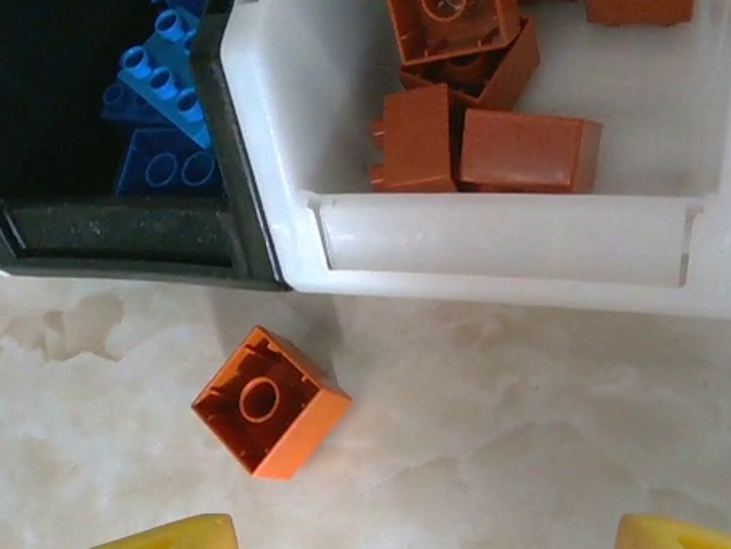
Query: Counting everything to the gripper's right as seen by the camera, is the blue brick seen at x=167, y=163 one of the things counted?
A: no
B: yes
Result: A
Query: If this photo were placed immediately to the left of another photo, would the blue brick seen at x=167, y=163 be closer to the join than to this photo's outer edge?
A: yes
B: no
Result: B
